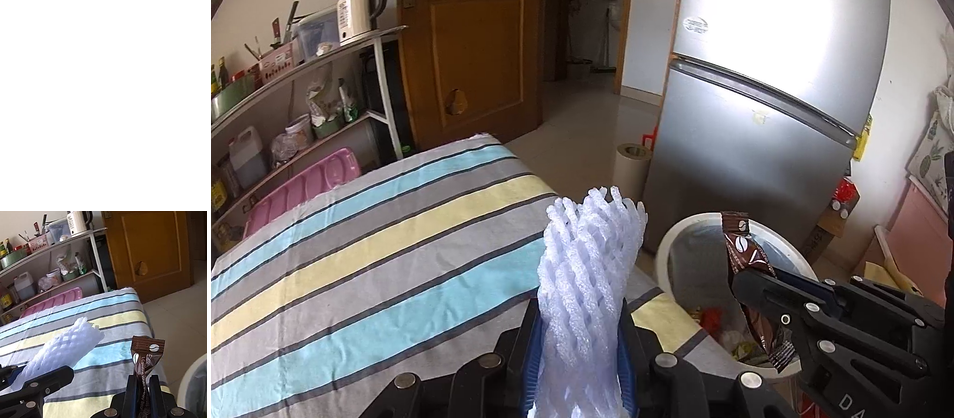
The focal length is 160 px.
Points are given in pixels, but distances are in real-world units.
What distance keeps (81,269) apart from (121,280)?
354 mm

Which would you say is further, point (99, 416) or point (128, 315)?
point (128, 315)

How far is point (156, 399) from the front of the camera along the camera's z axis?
0.255ft

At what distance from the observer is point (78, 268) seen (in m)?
1.34

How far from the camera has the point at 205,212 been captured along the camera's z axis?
1969 mm

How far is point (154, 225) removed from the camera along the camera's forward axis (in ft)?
3.82

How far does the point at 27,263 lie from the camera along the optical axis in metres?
1.31

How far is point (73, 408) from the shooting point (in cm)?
19.5

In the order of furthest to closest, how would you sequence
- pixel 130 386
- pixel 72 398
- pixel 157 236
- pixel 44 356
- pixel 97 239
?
1. pixel 97 239
2. pixel 157 236
3. pixel 72 398
4. pixel 44 356
5. pixel 130 386

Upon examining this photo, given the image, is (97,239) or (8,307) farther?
(97,239)

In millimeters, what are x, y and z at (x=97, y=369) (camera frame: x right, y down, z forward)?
(-10, 85, 244)

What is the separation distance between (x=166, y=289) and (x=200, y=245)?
1630mm

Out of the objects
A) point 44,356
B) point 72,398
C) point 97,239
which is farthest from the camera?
point 97,239

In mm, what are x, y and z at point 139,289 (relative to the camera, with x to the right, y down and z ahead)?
(297, -223, 1368)

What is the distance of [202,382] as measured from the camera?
0.815ft

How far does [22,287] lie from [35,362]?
4.308 ft

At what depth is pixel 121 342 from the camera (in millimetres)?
283

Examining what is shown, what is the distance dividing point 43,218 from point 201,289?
159.6 cm

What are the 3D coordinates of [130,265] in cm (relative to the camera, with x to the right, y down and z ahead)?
(20.3, -40.3, 127.0)

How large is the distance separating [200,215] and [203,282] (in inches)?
57.55

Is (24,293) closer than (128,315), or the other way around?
(128,315)

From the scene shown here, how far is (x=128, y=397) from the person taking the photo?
8.2 centimetres

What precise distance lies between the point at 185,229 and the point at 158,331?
1011mm
